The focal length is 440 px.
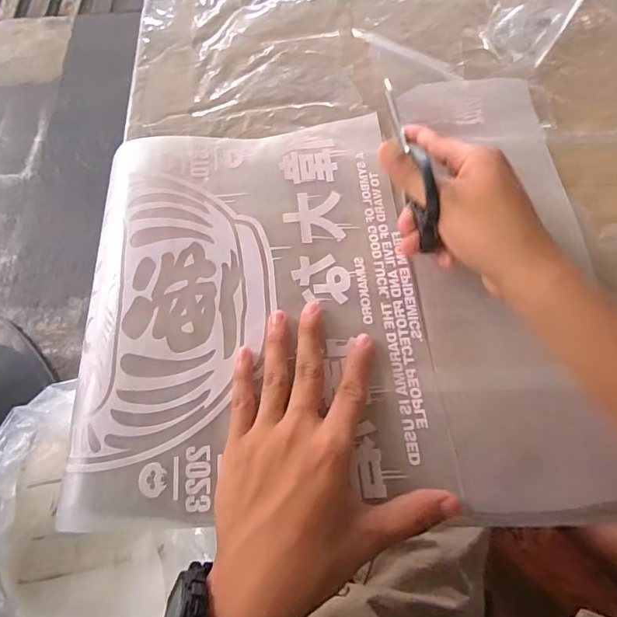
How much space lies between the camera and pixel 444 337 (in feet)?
1.082

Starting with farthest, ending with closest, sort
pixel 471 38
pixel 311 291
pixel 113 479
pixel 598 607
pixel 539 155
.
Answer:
pixel 598 607 > pixel 471 38 > pixel 539 155 > pixel 311 291 > pixel 113 479

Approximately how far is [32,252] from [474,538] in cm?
123.5

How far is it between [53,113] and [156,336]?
1.464m

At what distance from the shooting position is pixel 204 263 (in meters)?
0.341

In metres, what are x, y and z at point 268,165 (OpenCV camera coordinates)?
(-0.036, -0.126, 0.368)

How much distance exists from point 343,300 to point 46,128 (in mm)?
1470

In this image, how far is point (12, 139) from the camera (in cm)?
130.7

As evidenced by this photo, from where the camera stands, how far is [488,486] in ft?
0.998

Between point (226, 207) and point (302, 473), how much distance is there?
0.209 m

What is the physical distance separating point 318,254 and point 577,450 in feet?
0.675

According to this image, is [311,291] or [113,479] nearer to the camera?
[113,479]

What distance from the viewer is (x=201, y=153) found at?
0.371 m

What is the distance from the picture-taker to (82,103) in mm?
1351

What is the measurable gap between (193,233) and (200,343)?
9.0 centimetres

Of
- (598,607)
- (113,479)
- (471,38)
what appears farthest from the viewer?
(598,607)

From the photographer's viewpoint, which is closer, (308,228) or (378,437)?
(378,437)

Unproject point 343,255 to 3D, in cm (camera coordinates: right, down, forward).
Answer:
(2.7, -4.4, 34.8)

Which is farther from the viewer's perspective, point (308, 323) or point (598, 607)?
point (598, 607)

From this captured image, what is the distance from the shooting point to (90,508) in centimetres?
29.2

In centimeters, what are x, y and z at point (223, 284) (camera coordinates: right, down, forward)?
(-6.7, -2.1, 33.7)

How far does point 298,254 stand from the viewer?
34.8cm

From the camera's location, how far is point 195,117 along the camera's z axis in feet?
1.258
